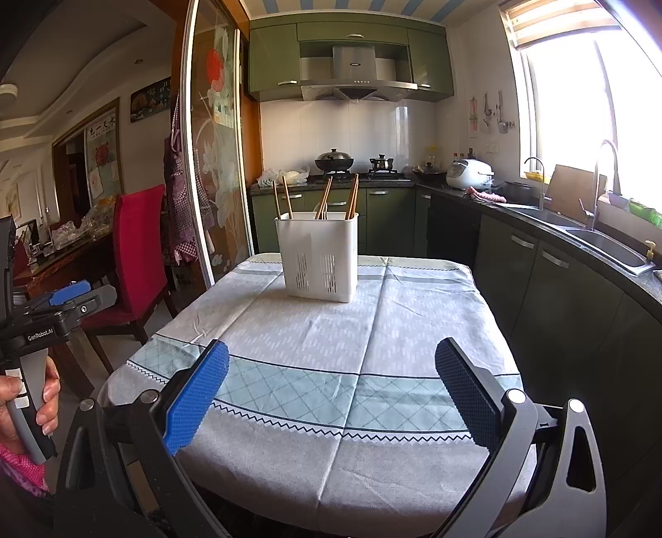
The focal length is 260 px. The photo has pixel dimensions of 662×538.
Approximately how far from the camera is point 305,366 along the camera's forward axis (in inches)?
13.20

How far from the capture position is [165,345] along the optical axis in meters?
0.37

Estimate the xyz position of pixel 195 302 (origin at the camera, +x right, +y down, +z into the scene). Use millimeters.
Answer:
(-292, 64, 504)

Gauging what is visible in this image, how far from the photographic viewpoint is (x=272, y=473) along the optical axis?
189 millimetres

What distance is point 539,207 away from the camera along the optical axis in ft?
3.31

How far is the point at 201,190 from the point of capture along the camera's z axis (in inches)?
40.87

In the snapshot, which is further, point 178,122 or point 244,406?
point 178,122

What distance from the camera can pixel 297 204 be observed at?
1876 millimetres

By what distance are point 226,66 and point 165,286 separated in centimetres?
144.4

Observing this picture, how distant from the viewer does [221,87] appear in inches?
44.36

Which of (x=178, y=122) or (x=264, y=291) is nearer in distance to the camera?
(x=264, y=291)

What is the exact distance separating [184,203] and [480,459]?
1.49 m

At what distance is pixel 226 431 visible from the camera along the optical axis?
0.762 ft

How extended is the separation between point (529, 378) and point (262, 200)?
6.459 ft

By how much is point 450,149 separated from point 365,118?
851 mm

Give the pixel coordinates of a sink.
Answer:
(600, 240)

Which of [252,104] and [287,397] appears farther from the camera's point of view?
[252,104]

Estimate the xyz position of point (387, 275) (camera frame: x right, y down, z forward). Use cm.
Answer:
(13.3, 0.4, 57.2)
